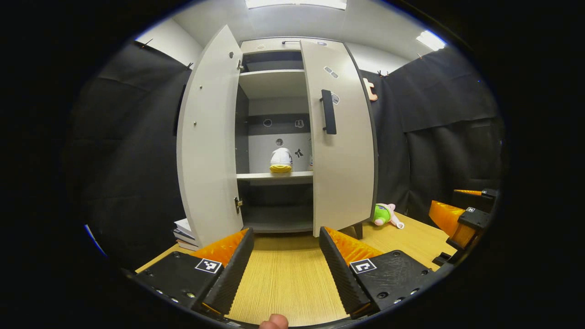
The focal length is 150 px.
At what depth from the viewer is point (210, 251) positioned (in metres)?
0.088

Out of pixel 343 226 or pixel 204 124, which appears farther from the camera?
pixel 343 226

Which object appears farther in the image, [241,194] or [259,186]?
[259,186]

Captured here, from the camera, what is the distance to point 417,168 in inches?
34.26

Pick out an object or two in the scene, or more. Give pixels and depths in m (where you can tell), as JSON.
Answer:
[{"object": "shoe", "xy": [280, 161], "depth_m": 0.439}, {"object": "plush toy", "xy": [386, 214], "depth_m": 0.555}, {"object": "bare wooden table", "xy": [283, 278]}, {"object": "cabinet", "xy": [274, 137], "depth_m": 0.747}]

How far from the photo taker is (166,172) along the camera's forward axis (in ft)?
2.301

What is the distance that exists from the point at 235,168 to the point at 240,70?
18.19 inches

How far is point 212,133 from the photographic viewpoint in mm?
313

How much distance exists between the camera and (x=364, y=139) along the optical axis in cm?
42.8

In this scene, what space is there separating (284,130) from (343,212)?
0.541m

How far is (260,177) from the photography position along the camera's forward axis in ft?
1.533

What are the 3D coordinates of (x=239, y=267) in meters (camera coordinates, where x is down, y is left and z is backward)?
(0.092, 0.042, -0.085)

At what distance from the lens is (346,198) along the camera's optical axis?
1.314ft

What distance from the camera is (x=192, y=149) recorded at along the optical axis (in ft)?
0.752

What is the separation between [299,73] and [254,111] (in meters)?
0.342

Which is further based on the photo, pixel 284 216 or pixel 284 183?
pixel 284 183

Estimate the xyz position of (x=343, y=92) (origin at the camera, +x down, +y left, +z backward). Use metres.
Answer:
(-0.272, -0.167, -0.396)

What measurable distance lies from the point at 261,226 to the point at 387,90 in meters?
1.477
